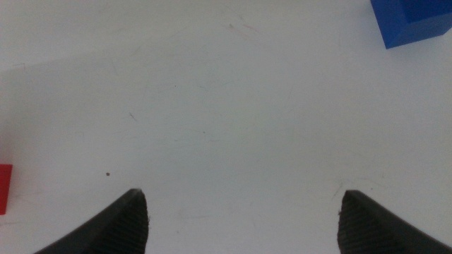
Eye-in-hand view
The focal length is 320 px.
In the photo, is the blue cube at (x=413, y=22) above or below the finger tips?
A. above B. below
A
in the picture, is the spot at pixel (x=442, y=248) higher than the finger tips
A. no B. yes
A
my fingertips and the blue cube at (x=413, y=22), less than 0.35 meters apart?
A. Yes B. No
A
